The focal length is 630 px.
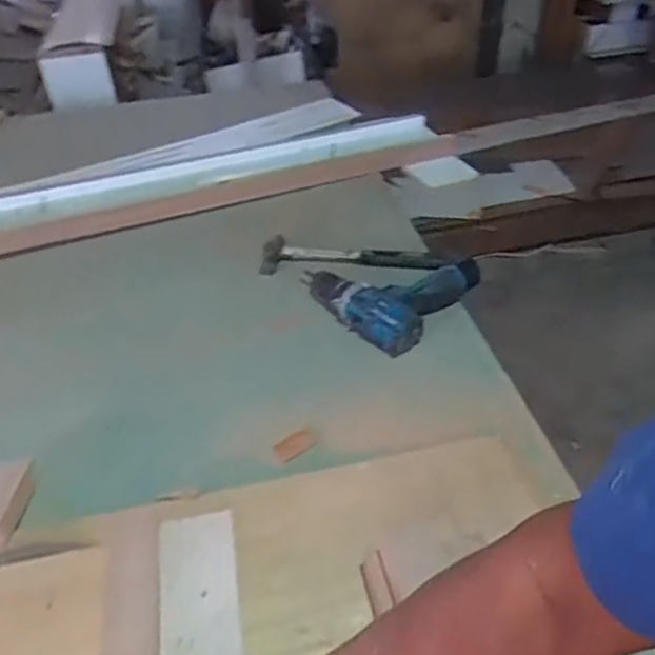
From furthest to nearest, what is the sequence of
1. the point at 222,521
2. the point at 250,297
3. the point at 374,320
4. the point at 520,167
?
the point at 520,167
the point at 250,297
the point at 374,320
the point at 222,521

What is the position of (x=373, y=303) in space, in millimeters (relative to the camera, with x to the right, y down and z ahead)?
(62, -32, 857)

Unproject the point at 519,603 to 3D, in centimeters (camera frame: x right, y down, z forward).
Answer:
(10.5, 15.1, 34.5)

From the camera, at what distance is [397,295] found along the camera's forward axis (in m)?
0.87

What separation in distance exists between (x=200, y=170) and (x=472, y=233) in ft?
4.66

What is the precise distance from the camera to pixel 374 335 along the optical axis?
86.4cm

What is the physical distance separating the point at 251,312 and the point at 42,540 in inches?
18.59

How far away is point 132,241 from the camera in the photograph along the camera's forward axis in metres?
1.04

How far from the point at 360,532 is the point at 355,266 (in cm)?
50.8

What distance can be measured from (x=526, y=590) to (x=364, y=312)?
547 mm

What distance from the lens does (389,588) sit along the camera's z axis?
56.2 centimetres

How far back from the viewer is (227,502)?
0.67 metres

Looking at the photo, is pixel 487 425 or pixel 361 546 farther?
pixel 487 425

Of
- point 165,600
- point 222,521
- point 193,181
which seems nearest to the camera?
point 165,600

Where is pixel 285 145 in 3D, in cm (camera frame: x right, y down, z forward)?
(-9.3, -40.5, 141.2)

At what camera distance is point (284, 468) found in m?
0.71

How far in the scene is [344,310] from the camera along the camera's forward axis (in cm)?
89.1

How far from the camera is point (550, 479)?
68.0 centimetres

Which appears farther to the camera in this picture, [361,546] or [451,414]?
[451,414]

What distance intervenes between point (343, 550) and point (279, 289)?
1.589ft

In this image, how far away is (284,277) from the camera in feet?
3.32

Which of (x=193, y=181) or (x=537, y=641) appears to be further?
(x=193, y=181)

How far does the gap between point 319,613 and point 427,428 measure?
28.5 cm
